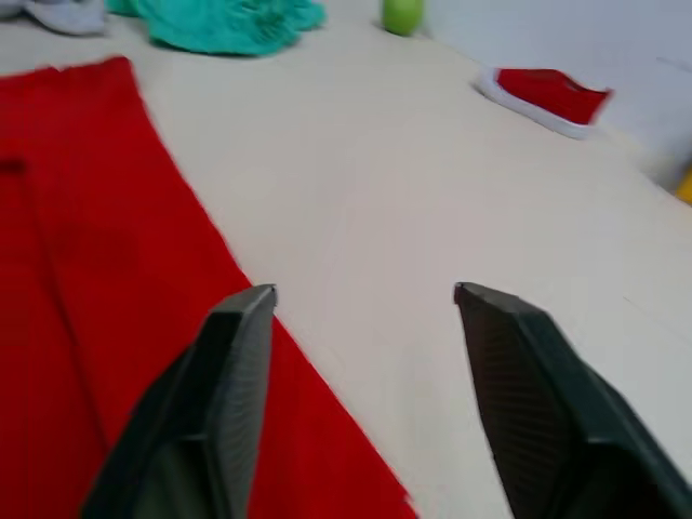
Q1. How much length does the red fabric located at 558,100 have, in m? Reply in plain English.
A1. The longest side of the red fabric located at 558,100 is approximately 0.135 meters.

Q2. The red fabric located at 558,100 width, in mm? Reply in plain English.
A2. Measured across, the red fabric located at 558,100 comes to 47 millimeters.

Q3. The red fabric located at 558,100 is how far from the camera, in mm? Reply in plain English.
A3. The red fabric located at 558,100 lies at roughly 527 millimeters from the camera.

